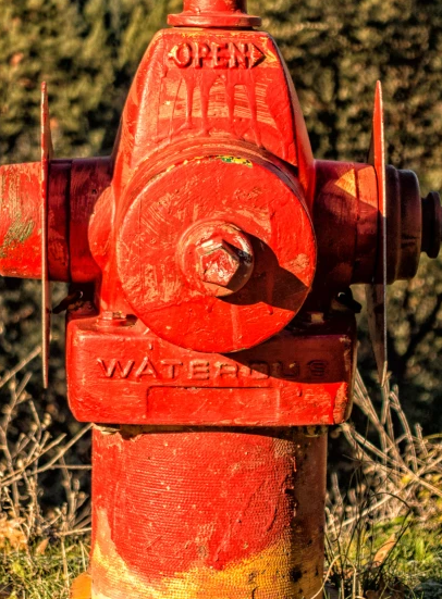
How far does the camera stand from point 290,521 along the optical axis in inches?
128

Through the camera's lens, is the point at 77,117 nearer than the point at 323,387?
No

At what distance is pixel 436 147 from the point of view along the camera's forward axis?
21.7ft

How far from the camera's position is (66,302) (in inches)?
133

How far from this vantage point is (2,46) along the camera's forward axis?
21.2 feet

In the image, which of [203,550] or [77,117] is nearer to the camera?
[203,550]

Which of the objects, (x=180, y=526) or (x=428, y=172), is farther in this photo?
(x=428, y=172)

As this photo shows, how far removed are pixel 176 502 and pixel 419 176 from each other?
3.74 meters

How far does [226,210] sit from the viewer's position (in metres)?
2.80

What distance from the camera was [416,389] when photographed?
6.61m

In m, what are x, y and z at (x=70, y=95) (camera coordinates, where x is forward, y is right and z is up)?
(6.53, -0.79, 1.07)

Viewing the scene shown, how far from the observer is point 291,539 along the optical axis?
3.27 meters

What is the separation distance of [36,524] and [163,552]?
1.44 metres

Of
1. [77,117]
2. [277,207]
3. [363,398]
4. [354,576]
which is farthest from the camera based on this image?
[77,117]

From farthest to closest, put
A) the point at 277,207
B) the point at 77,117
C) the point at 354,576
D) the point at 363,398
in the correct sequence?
the point at 77,117
the point at 363,398
the point at 354,576
the point at 277,207

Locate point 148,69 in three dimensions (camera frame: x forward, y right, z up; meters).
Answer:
(3.03, -0.18, 0.56)

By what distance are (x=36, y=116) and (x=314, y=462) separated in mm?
3688

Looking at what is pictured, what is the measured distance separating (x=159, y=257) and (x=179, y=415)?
0.47m

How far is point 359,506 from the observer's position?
12.2 ft

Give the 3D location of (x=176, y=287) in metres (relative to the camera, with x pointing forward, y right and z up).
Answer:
(2.83, -0.10, 0.03)

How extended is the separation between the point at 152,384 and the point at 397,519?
6.41ft

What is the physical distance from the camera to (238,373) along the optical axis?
3066 mm

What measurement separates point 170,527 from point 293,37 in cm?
382
